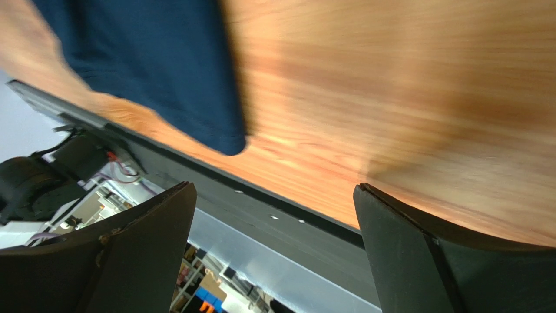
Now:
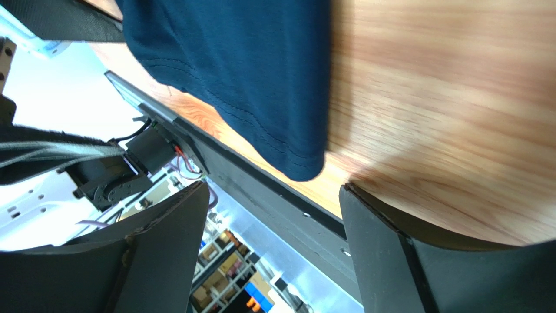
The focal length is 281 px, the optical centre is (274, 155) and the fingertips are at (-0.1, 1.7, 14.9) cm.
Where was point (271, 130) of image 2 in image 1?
[202, 119]
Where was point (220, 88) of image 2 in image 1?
[154, 92]
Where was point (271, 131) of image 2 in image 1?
[202, 120]
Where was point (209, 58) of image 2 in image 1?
[142, 68]
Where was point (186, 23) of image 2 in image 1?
[119, 41]
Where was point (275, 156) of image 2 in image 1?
[208, 139]
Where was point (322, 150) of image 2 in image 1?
[242, 133]
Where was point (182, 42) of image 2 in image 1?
[115, 56]
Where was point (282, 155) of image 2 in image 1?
[214, 137]
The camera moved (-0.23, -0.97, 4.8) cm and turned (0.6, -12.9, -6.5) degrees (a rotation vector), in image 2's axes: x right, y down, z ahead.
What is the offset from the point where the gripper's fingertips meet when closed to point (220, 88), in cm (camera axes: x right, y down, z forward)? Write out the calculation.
Same point in image 1: (154, 92)
Lens distortion: small
With the camera's turn undone = (154, 92) rotated by (-0.6, 12.9, 6.5) degrees = (230, 90)
Shift in x = 230 - 220 = 10 px
Pixels from centre = 230 - 274 = -44 px
Depth = (focal length * move right - pixels from centre * move ahead) / shift = (281 * (-0.23) - (-44) * 4.8) / 10 = (-64.63 - (-211.2)) / 10 = 146.57 / 10 = 14.7 cm
Right of the camera = (x - centre x) * depth / focal length = (220 - 274) * 14.7 / 281 = -2.8 cm
Down from the camera = (y - centre y) * depth / focal length = (88 - 155) * 14.7 / 281 = -3.5 cm
From the fingertips = (right, down, depth) - fingertips = (-2.8, -3.5, 14.7) - (-0.1, 1.7, 14.9) = (-2.7, -5.2, -0.2) cm
Between the fingers? no
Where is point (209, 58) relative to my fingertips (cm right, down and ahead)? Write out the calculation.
Same point in image 1: (142, 68)
Lens distortion: small, but the parallax is too slight for a reliable depth
Estimated depth ≈ 14.3 cm
Right of the camera = (x - centre x) * depth / focal length = (209 - 274) * 14.3 / 281 = -3.3 cm
Down from the camera = (y - centre y) * depth / focal length = (58 - 155) * 14.3 / 281 = -4.9 cm
From the fingertips = (right, down, depth) - fingertips = (-3.3, -4.9, 14.3) - (-0.1, 1.7, 14.9) = (-3.2, -6.6, -0.6) cm
Between the fingers? no
